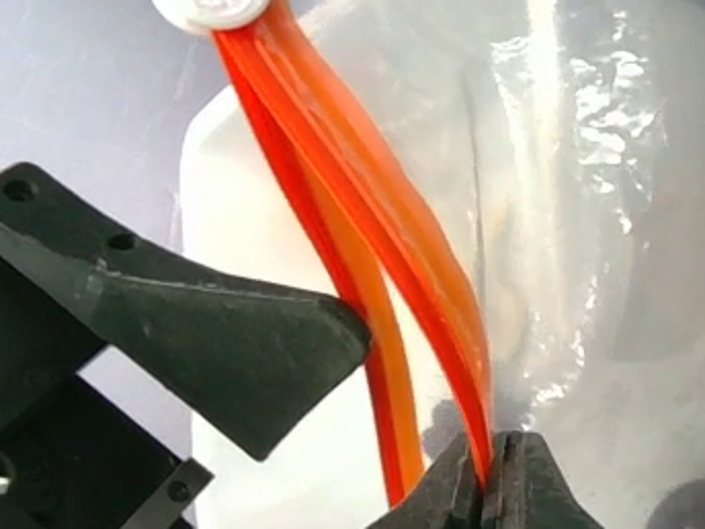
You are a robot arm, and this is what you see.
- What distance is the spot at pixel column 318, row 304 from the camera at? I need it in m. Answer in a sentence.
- In this image, the depth of the spot at pixel column 318, row 304 is roughly 0.196 metres.
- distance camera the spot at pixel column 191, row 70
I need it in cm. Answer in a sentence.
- The camera sees the spot at pixel column 191, row 70 at a depth of 73.9 centimetres.
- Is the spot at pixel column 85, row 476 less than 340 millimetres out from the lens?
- yep
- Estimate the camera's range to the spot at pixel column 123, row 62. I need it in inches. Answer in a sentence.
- Looking through the camera, the spot at pixel column 123, row 62 is about 28.2 inches away.
